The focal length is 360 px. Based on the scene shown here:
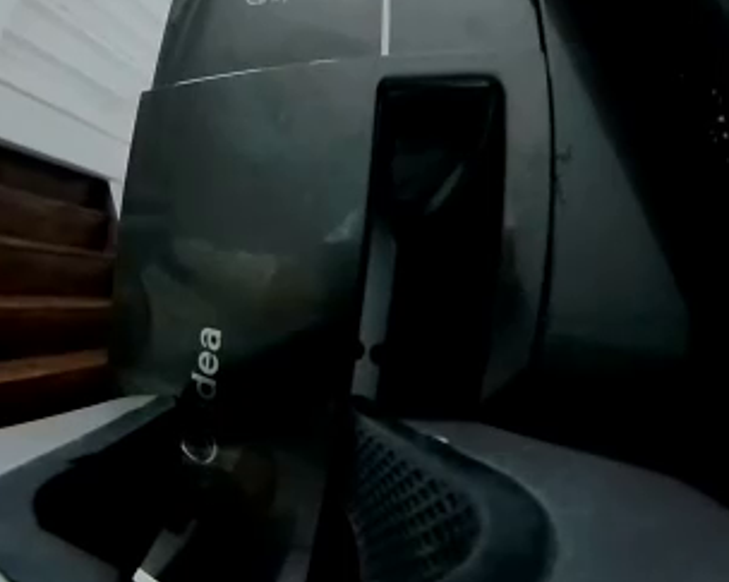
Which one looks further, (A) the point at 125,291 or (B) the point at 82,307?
(B) the point at 82,307

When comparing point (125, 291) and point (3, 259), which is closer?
point (125, 291)

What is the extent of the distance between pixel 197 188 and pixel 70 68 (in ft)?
7.414

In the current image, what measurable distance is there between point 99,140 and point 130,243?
6.570ft

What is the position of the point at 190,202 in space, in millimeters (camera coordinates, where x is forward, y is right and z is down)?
(99, -52, -26)

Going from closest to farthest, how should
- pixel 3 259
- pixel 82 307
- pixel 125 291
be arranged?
pixel 125 291 → pixel 3 259 → pixel 82 307

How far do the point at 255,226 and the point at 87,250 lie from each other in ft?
6.150

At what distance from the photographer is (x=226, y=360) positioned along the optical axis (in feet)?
0.336

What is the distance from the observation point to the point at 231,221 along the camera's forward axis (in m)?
0.098

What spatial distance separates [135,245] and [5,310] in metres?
1.485

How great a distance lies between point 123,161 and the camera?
1.649 metres

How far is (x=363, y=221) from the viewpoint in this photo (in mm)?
97

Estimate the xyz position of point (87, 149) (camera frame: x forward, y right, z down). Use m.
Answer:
(1.383, -1.386, -0.690)

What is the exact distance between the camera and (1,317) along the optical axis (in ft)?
3.029

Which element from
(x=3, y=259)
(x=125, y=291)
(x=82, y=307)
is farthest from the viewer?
(x=82, y=307)

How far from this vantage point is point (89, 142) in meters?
1.383

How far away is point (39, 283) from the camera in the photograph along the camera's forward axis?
118.6 cm

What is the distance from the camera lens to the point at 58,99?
1127 mm

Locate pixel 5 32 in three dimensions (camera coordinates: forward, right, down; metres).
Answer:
(0.866, -1.629, -1.182)

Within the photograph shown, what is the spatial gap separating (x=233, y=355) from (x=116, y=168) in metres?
2.114

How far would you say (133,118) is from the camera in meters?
1.864

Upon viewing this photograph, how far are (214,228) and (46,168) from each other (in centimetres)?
205.0
